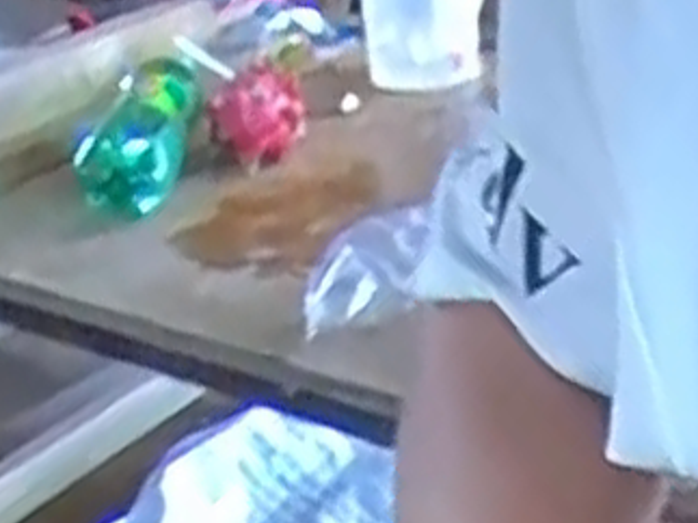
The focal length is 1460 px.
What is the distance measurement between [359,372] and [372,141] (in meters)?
0.43

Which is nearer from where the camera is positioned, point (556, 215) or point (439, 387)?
point (556, 215)

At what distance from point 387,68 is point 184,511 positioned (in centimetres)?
58.3

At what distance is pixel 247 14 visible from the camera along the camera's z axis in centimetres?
171.3

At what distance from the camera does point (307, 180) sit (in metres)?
1.38

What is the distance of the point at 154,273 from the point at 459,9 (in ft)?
1.82

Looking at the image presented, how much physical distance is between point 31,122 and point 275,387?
502 millimetres

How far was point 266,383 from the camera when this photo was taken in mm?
1089

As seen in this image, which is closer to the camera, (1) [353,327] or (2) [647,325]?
(2) [647,325]

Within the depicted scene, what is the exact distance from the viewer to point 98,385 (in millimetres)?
1868

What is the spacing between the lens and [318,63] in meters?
1.60

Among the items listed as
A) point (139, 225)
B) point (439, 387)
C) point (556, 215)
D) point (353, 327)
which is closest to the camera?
point (556, 215)

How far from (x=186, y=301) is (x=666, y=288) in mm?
925

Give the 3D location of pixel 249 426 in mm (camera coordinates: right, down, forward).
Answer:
(-121, 200, 1769)

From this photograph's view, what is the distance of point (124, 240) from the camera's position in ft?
4.11

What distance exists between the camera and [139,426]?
6.213 ft

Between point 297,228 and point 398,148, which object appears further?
point 398,148

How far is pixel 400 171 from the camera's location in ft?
4.71

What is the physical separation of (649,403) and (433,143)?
121.1 centimetres

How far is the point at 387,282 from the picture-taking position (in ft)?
3.59

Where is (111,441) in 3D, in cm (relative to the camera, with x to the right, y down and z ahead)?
(-30.4, 23.1, 186.4)

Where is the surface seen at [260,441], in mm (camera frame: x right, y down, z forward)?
(-106, 215, 1744)

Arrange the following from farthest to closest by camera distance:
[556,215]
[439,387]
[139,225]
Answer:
[139,225], [439,387], [556,215]
